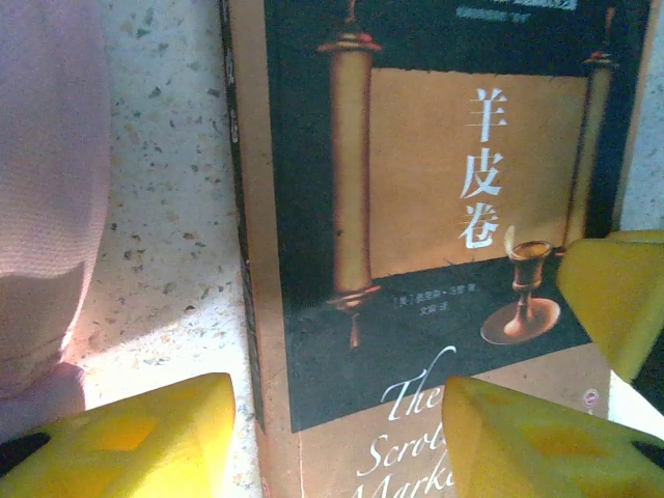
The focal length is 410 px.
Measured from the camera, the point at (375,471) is 13.9 cm away.
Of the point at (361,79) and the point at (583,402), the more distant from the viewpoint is the point at (583,402).
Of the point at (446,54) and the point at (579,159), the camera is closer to the point at (446,54).
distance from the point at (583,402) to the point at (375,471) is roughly 10.7 cm
